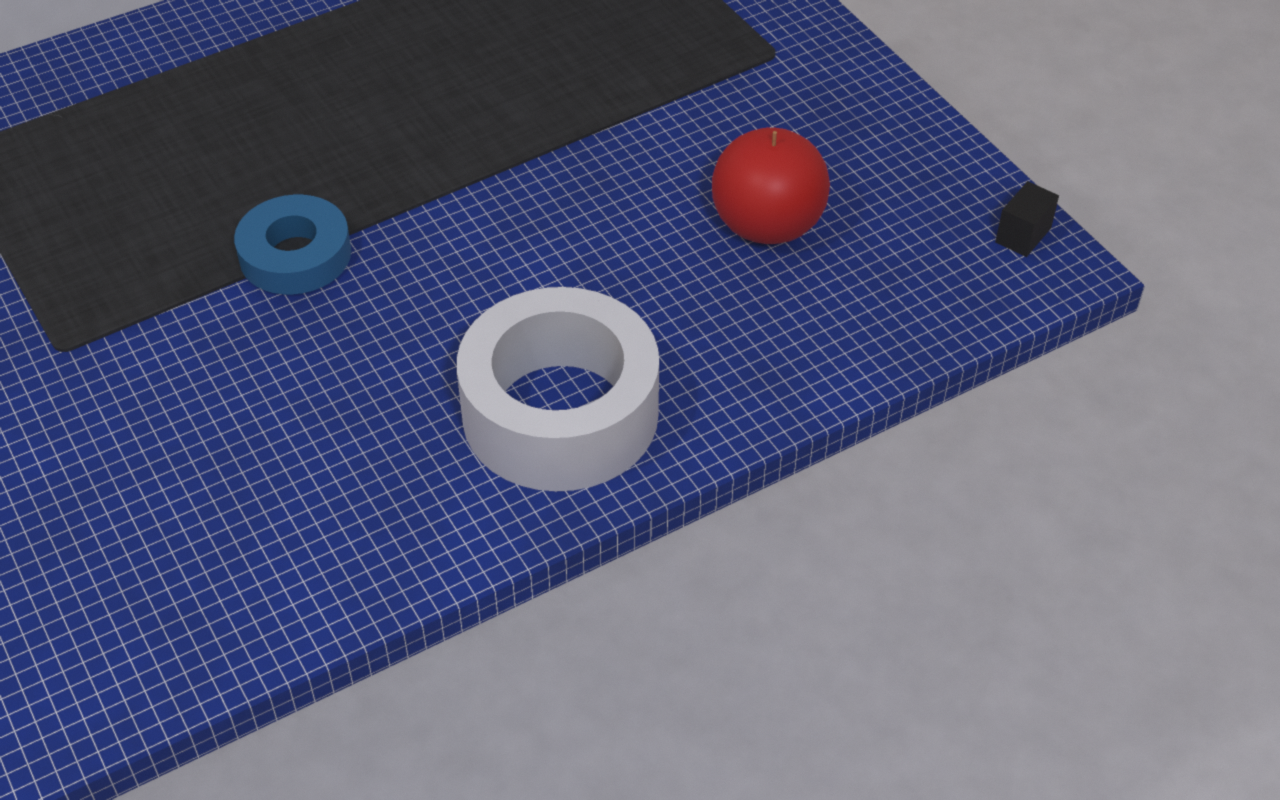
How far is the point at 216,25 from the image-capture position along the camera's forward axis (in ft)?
4.229

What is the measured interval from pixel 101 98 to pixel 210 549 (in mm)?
406

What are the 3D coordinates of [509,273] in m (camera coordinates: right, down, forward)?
(-0.083, -0.080, 1.125)

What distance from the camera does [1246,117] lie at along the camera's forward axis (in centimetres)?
237.0

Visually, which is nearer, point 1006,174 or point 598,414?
point 598,414

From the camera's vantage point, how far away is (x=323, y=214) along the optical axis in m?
1.128

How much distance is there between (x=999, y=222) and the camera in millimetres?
1131

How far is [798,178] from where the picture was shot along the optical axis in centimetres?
109.4

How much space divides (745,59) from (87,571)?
1.910ft

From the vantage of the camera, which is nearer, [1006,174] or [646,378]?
[646,378]

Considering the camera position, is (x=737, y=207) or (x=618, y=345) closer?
(x=618, y=345)

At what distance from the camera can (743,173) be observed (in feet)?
3.599

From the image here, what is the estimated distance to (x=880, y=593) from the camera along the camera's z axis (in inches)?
73.62

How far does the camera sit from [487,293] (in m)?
1.114

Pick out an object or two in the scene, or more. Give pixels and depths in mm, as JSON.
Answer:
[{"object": "block", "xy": [1026, 218], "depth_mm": 1117}]

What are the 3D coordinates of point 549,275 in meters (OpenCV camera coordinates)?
(-0.057, -0.079, 1.124)

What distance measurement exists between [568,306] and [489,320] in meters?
0.047

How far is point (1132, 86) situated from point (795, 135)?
1441mm
